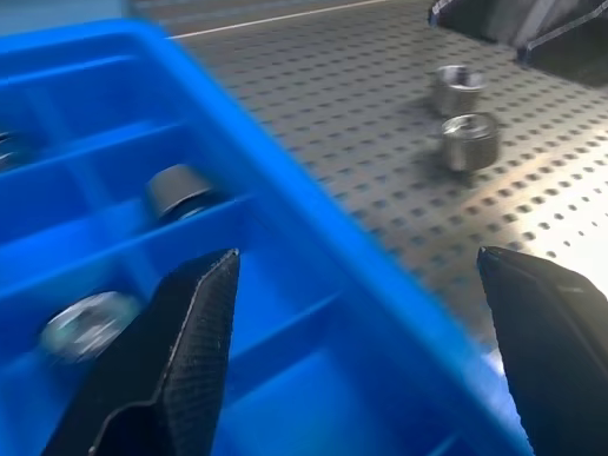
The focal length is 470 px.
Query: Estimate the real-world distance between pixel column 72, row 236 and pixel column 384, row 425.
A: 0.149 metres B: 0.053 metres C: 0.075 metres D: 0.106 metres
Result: A
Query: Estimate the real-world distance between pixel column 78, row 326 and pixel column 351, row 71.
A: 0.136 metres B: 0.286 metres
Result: B
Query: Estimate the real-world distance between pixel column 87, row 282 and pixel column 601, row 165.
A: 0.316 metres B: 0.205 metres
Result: A
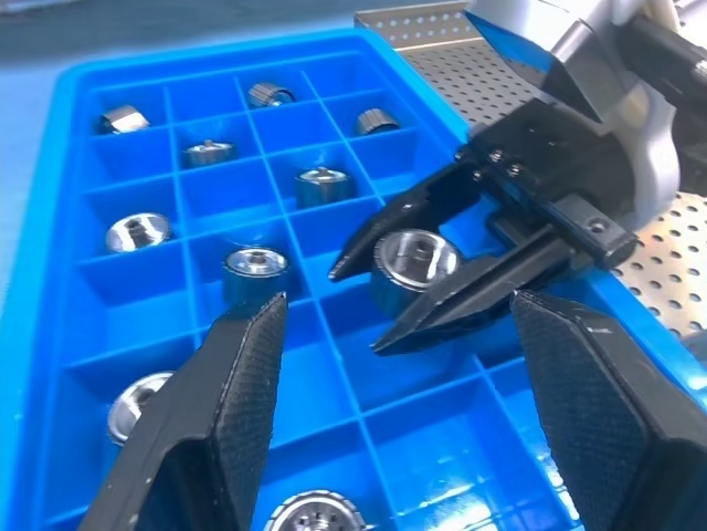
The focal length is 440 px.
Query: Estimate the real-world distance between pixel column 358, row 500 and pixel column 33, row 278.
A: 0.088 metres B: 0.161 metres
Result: B
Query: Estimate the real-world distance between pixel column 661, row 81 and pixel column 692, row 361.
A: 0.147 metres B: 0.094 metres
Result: B
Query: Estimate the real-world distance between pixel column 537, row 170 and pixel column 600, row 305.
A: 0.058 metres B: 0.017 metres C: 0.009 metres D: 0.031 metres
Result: A
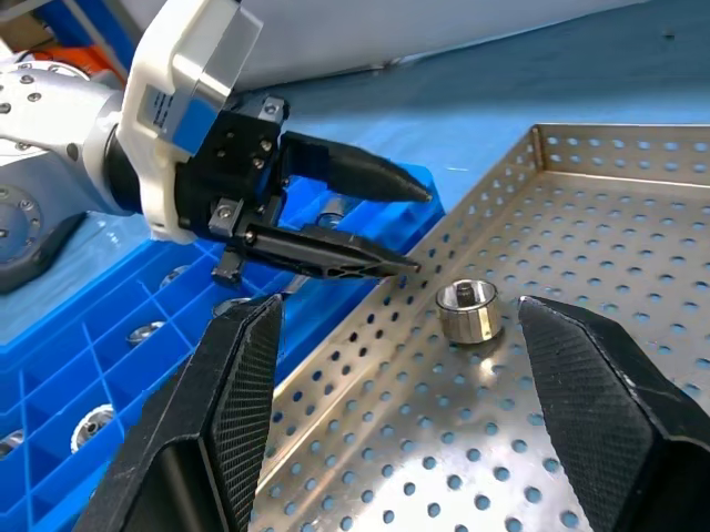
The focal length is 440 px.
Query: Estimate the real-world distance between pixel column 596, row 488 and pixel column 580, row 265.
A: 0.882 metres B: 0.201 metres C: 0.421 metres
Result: B
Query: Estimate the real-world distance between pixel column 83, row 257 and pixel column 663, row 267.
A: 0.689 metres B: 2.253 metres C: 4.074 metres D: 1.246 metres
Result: A
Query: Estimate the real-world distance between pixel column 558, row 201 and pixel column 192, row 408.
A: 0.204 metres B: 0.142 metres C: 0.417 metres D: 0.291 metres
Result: D
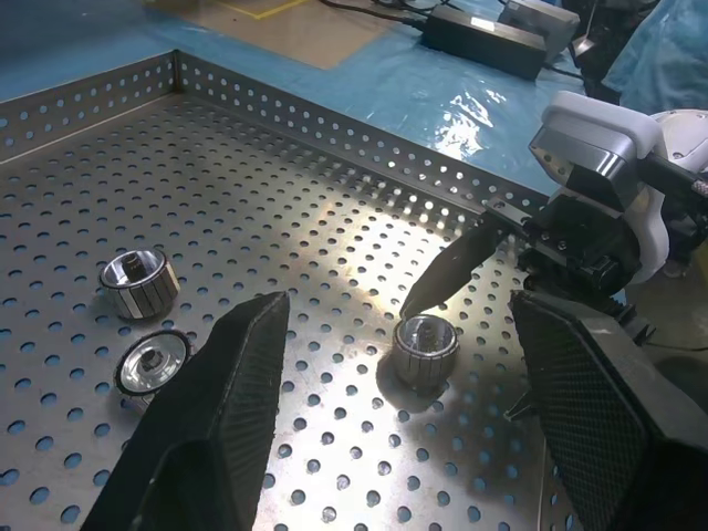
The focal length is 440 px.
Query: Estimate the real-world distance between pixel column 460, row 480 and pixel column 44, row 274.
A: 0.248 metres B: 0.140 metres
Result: A
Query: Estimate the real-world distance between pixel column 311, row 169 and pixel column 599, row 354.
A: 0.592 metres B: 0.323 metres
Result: B
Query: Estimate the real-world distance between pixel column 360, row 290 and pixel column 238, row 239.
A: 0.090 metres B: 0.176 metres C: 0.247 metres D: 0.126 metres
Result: A
